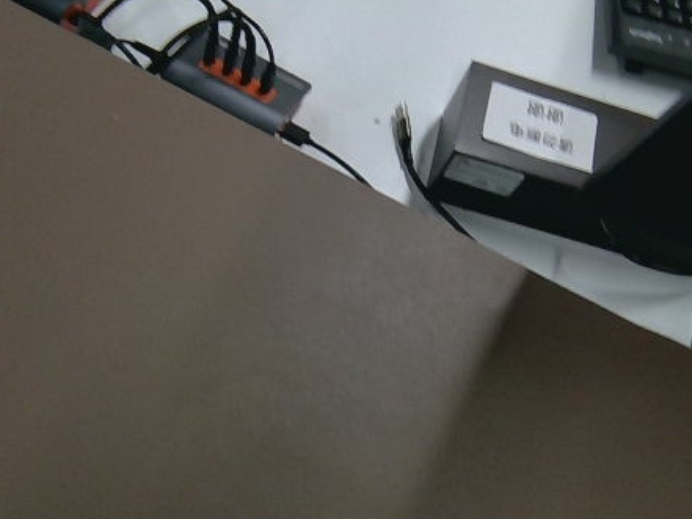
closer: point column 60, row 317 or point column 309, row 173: Point column 60, row 317.
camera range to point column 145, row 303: 0.370 metres.
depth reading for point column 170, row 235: 0.387 metres.
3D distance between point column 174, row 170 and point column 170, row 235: 0.040 metres.
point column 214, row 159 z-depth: 0.411 metres.
